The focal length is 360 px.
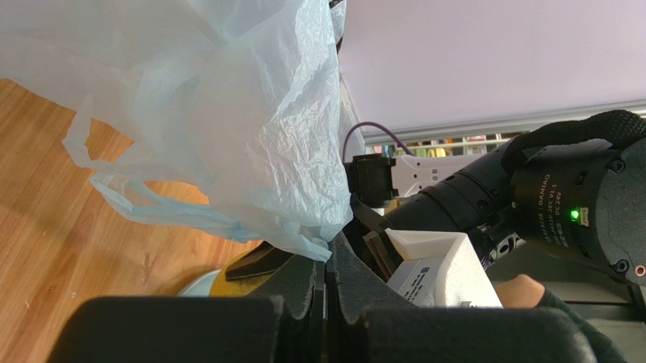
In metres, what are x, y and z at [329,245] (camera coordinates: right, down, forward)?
(0.002, 0.020, 0.115)

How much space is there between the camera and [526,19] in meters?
0.646

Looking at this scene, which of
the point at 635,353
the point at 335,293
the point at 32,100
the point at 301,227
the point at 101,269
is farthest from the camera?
the point at 635,353

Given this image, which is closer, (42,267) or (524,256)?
(42,267)

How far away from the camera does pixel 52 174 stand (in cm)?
22.1

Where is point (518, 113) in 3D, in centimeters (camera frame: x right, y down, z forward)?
(46.4, -16.2, 84.1)

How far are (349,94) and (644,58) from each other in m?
0.587

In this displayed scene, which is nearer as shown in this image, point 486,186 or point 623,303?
point 486,186

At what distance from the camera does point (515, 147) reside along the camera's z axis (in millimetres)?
210

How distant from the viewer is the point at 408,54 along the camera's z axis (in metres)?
0.747

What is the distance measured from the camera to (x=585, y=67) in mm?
714

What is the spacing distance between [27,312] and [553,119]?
3.141ft

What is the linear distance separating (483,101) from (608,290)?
12.258 ft

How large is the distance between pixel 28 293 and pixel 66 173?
7.4 cm

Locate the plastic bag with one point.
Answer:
[244,109]

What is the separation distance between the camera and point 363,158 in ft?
1.919

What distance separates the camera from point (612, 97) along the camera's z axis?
765 millimetres

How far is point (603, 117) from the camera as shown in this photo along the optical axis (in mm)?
201
